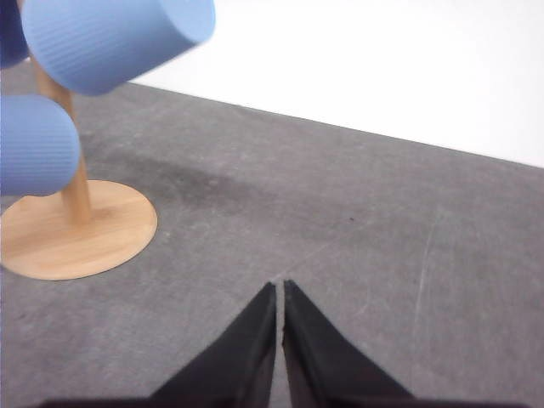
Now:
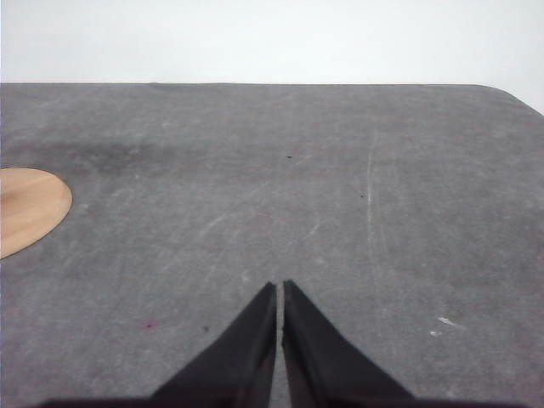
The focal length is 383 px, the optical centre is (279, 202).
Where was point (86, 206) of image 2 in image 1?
[168, 234]
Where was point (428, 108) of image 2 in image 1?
[498, 189]
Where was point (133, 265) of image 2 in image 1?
[201, 308]
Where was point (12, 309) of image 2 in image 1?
[99, 328]
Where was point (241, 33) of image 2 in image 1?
[329, 77]
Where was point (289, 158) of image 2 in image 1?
[351, 220]
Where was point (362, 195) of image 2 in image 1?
[415, 280]
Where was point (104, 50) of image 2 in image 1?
[201, 69]
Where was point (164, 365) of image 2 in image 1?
out of view
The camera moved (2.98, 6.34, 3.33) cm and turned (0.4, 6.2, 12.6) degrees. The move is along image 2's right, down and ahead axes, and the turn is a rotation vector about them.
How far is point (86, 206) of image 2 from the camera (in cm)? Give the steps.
In image 1: (168, 234)
Lens distortion: small
Corrected for the turn = (168, 234) rotated by (-0.4, -6.2, -12.6) degrees = (132, 267)
Shift in y = 267 − 206 = 61 px
Pixels from centre = 267 − 202 = 65 px
Depth = (focal length × move down − pixels from centre × move ahead) / shift = (383 × 6.34 − 65 × 3.33) / 61 = (2428.22 − 216.45) / 61 = 2211.77 / 61 = 36.3 cm
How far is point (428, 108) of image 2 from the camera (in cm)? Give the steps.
In image 1: (498, 189)
Lens distortion: small
Corrected for the turn = (498, 189) rotated by (-0.4, -6.2, -12.6) degrees = (439, 152)
Shift in y = 152 − 108 = 44 px
Pixels from centre = 152 − 202 = -50 px
Depth = (focal length × move down − pixels from centre × move ahead) / shift = (383 × 6.34 − (-50) × 3.33) / 44 = (2428.22 − (-166.5)) / 44 = 2594.72 / 44 = 59.0 cm
